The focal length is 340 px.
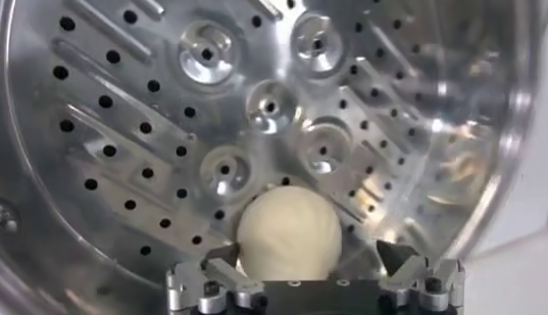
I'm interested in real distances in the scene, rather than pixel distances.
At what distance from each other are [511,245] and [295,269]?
0.54m

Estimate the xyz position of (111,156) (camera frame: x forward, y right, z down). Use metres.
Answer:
(0.203, -0.095, 0.000)

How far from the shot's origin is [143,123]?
20.4 cm

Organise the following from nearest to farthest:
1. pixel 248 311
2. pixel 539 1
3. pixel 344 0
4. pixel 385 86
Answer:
pixel 248 311, pixel 539 1, pixel 344 0, pixel 385 86

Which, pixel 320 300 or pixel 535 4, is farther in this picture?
pixel 535 4

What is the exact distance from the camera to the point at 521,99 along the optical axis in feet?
0.66

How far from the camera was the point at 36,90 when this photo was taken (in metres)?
0.18

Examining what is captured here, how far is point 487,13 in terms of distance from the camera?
0.673 ft

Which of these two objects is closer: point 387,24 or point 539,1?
point 539,1

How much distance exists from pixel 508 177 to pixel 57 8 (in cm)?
27.6

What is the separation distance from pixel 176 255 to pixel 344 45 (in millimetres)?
184

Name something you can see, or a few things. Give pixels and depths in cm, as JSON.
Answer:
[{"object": "perforated tray", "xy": [220, 132], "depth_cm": 22.0}]

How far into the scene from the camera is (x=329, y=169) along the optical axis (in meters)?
0.25

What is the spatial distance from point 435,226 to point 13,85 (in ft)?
0.89

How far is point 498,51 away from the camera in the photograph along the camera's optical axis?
0.682ft

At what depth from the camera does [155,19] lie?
0.632 ft

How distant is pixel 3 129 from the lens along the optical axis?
0.18 metres

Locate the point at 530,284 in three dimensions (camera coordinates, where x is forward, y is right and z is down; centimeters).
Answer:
(48.3, 39.7, 19.7)
